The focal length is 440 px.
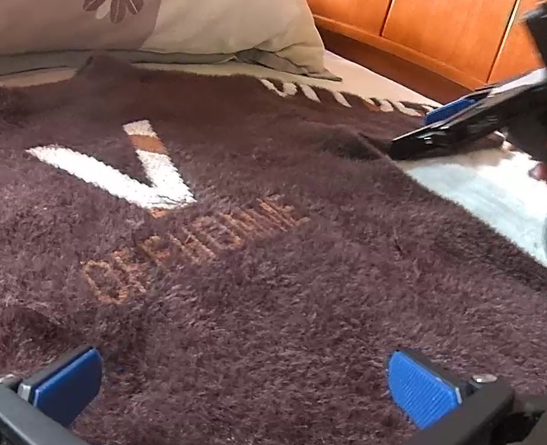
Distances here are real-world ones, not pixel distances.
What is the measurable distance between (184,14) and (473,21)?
58.7cm

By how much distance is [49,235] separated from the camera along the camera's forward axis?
0.699 ft

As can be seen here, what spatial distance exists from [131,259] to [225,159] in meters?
0.136

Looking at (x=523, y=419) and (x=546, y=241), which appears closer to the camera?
(x=523, y=419)

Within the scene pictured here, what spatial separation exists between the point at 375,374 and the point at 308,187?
163mm

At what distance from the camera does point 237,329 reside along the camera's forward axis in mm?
195

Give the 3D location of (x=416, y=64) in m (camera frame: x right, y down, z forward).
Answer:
(0.304, -0.334, 0.860)

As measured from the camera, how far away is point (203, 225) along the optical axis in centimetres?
25.5

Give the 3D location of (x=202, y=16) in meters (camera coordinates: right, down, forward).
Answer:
(-0.093, -0.280, 0.550)

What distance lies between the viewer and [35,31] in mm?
421

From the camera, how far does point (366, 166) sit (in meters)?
0.372

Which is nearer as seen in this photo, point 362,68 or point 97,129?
point 97,129

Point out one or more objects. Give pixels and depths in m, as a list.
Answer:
- bed [477, 179]: 0.480 m

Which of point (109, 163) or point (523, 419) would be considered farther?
point (109, 163)

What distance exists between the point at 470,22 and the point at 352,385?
33.07 inches

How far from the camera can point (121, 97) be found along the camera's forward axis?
1.260 ft

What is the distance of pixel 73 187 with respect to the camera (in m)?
0.257

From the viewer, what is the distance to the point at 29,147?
287 mm
